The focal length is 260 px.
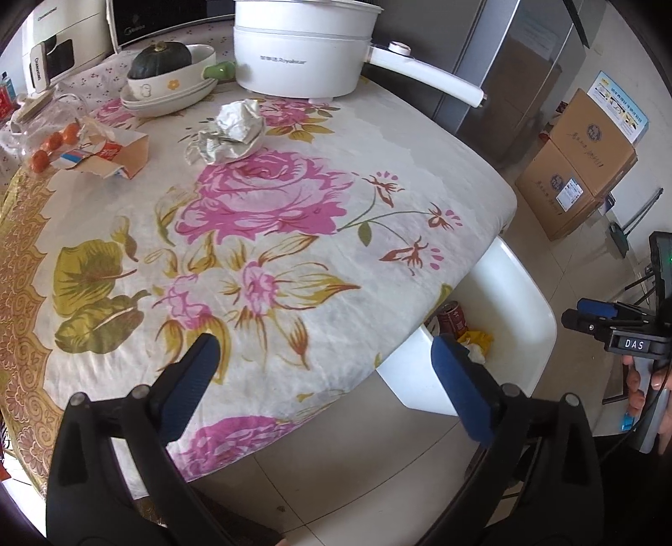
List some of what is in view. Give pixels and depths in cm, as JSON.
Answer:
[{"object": "glossy white pot", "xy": [303, 51], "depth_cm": 25.4}, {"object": "tablecloth", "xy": [269, 219], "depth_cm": 22.4}]

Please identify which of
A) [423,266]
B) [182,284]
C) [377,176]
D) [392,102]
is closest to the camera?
[182,284]

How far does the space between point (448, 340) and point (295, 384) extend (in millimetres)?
109

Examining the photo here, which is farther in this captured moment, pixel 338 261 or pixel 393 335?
pixel 338 261

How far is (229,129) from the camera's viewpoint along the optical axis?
0.718 ft

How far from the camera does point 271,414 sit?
15.2 cm

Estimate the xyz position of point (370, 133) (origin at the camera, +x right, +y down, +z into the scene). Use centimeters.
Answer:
(6.3, -18.1, 32.1)

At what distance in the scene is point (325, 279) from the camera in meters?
0.20

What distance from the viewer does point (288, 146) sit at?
0.918 ft

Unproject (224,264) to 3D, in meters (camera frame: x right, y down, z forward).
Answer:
(-0.081, 0.000, 0.198)

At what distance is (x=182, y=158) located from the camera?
25.0 cm

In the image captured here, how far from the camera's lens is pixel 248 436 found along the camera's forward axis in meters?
0.15

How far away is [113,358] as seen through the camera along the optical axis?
0.466ft

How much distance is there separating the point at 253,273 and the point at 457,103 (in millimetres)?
539

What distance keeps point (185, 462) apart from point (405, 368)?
30.5 cm

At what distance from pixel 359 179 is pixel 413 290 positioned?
0.438 ft

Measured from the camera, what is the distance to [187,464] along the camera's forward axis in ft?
0.40

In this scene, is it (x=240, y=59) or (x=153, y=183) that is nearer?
(x=153, y=183)
